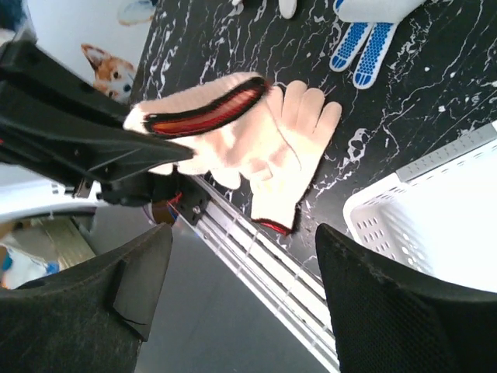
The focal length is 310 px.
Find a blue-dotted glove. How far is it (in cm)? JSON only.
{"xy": [375, 19], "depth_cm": 35.9}
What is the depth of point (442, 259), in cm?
32.7
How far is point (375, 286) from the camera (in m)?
0.08
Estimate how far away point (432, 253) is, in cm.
33.4
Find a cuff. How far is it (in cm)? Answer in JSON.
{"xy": [273, 213], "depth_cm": 45.1}
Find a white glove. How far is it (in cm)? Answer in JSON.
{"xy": [307, 128], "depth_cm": 42.1}
